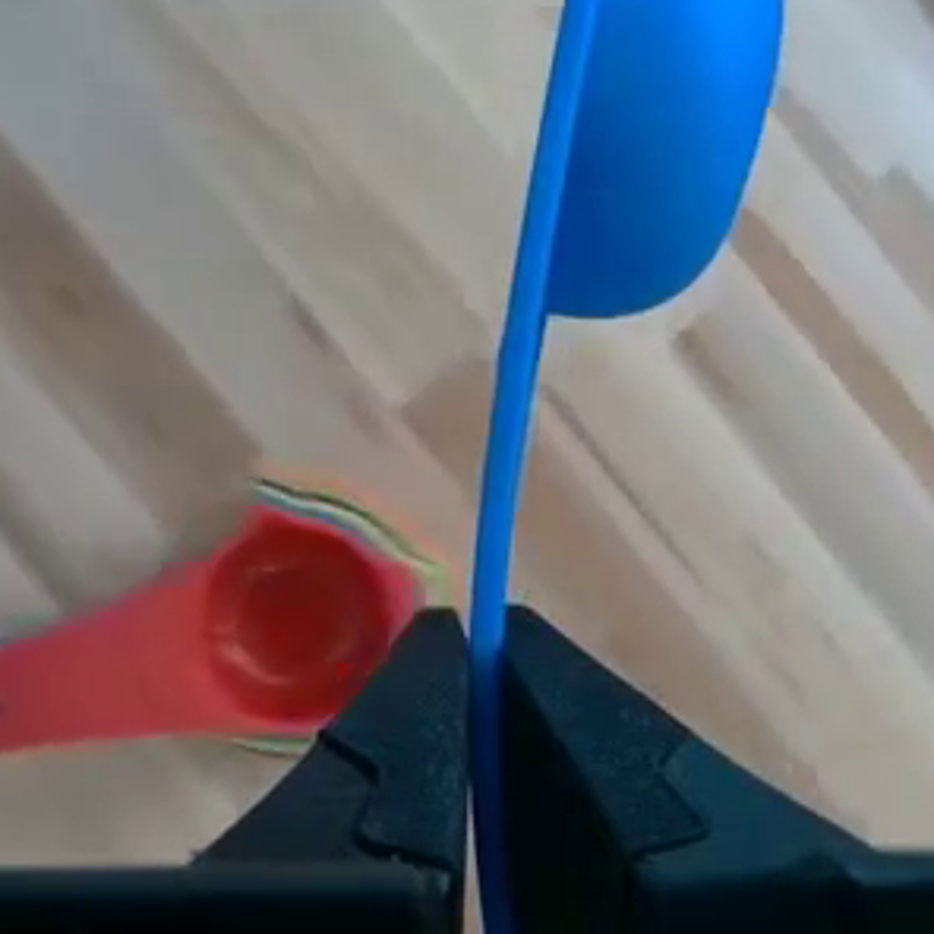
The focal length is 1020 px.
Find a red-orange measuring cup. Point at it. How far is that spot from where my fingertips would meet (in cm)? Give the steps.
Where the fingertips would meet: pixel (480, 650), depth: about 10.9 cm
Red-orange measuring cup: pixel (241, 648), depth: about 30.4 cm
Forward = object depth - fingertip depth = 30.4 - 10.9 = 19.5 cm
Right of the fingertips: about -5.2 cm
Down from the fingertips: about 3.3 cm
Straight-line distance = sqrt(forward^2 + right^2 + down^2) = sqrt(19.5^2 + (-5.2)^2 + 3.3^2) = 20.4 cm
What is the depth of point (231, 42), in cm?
35.8
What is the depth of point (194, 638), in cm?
28.6
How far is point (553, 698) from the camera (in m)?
0.081
